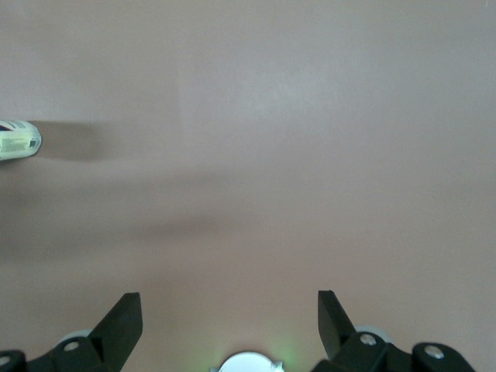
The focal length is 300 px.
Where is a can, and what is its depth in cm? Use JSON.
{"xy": [17, 139], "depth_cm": 53.5}
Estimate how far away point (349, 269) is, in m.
0.713
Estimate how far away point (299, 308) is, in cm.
72.9
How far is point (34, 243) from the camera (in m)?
0.665
